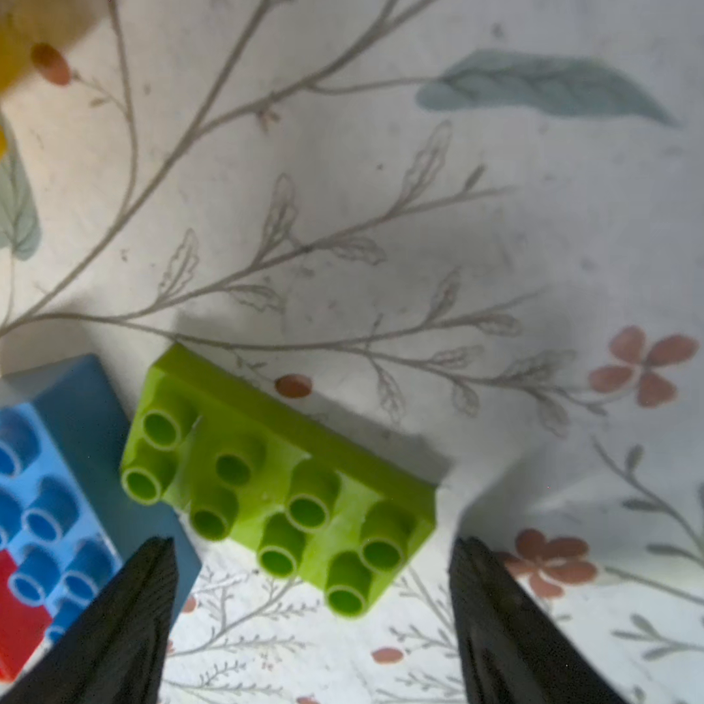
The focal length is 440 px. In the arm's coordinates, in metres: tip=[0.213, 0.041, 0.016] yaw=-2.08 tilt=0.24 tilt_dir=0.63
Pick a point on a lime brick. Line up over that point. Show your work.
Lime brick: at (278, 479)
Spot straight below the gripper: (320, 564)
Gap right in the image ~ -0.009 m
Gap up in the image ~ 0.019 m
Image right, in the arm's axes = (cos(yaw), sin(yaw)) = (cos(-2.08), sin(-2.08)) = (-0.487, -0.873)
Image up, in the arm's axes = (-sin(yaw), cos(yaw)) = (0.873, -0.487)
Move = gap right * image right + gap up * image up = -0.009 * (-0.487, -0.873) + 0.019 * (0.873, -0.487) = (0.021, -0.001) m
Target = tip + move = (0.213, 0.041) + (0.021, -0.001) = (0.234, 0.040) m
Distance to move = sqrt(0.021**2 + (-0.001)**2) = 0.021 m
Lined up before moving (within 0.02 m)? 0.021 >= 0.02, so no
